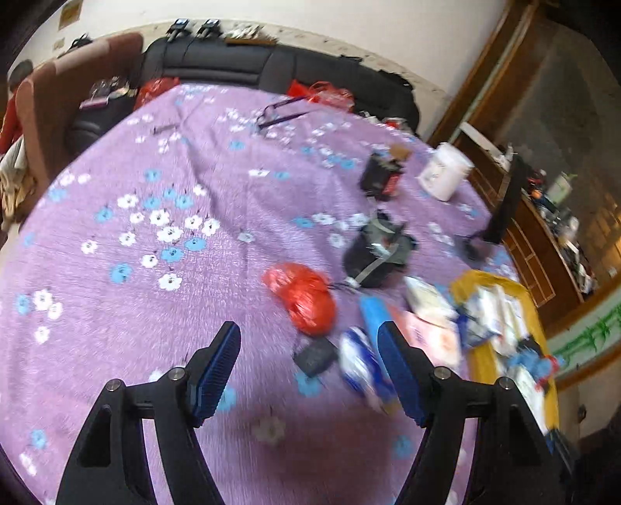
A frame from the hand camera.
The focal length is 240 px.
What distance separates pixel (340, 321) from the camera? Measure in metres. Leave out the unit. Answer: 0.220
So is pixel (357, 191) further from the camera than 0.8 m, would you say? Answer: no
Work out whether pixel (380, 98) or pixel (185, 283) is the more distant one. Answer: pixel (380, 98)
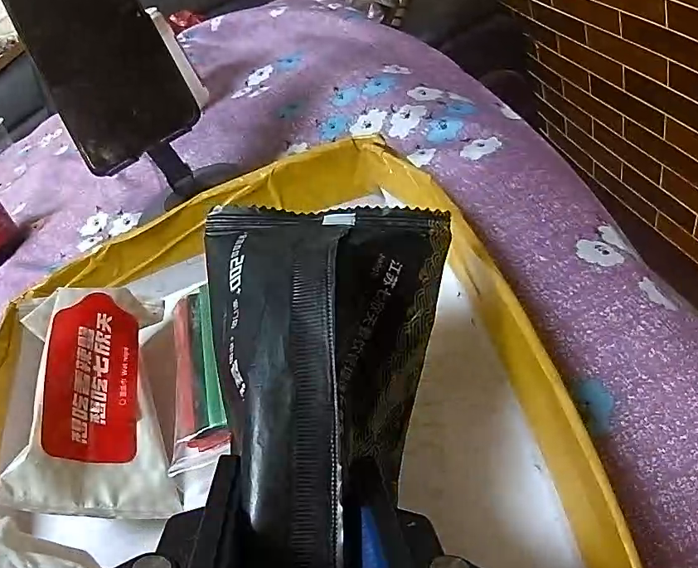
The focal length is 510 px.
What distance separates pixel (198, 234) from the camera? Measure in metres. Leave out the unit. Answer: 0.255
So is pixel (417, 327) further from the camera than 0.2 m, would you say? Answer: no
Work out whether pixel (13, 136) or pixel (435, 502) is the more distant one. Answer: pixel (13, 136)
